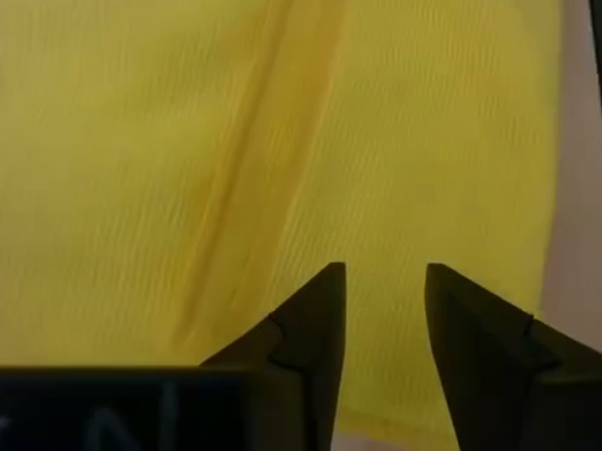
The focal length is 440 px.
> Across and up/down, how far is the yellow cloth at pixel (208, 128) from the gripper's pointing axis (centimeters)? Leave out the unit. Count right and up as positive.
(-5.4, 3.4)
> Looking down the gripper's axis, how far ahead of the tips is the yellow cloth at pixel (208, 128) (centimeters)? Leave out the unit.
3.5
